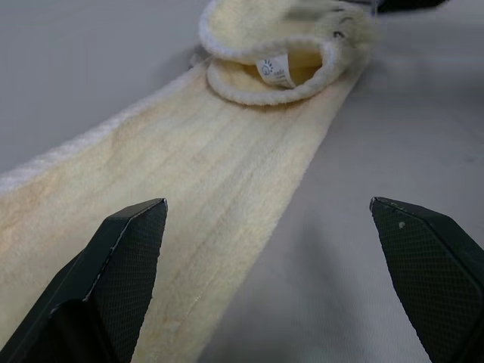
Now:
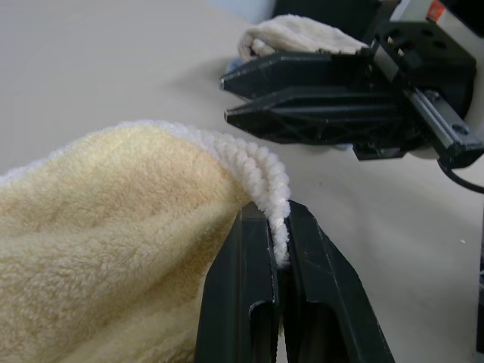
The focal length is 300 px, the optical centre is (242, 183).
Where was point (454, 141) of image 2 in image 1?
out of view
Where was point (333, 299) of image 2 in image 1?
on the gripper
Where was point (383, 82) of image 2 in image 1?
out of view
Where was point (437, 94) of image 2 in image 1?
out of view
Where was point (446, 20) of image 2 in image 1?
out of view
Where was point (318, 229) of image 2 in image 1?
on the gripper
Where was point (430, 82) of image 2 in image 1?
out of view
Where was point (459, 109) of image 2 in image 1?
out of view
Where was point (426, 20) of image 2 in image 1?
out of view
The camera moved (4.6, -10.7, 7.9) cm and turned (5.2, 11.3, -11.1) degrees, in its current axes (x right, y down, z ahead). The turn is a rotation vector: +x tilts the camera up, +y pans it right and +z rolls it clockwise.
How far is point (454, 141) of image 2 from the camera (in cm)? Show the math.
Match in image 1: out of view, so can't triangulate
Depth ≈ 11.0 cm
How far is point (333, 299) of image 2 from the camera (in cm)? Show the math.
Match in image 1: it moves with the camera, so can't triangulate
Depth ≈ 5.9 cm
